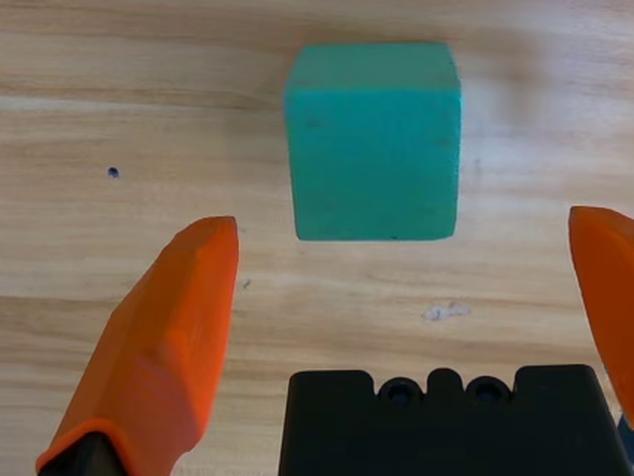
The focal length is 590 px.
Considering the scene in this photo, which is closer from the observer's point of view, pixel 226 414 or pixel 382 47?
pixel 382 47

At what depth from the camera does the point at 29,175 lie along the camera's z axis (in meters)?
0.197

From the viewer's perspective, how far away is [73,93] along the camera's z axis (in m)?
0.179

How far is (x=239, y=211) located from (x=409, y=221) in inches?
2.80

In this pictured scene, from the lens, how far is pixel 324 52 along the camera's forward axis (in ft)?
0.512

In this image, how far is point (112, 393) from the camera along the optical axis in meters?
0.088

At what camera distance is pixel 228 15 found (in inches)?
6.36

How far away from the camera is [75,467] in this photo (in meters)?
0.079

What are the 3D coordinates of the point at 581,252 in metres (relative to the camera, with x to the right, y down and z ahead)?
(0.060, 0.003, 0.129)

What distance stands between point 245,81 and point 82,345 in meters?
0.129

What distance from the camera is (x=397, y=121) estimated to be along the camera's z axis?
0.131 metres

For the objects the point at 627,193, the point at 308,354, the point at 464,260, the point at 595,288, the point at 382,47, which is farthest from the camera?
the point at 308,354

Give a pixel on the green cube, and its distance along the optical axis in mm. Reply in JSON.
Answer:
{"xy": [375, 141], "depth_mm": 134}

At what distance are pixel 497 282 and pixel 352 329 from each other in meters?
0.055

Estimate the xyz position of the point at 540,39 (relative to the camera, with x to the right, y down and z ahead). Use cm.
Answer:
(6.2, -5.5, 15.5)

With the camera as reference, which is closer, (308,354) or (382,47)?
(382,47)

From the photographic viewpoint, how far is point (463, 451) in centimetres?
7.0
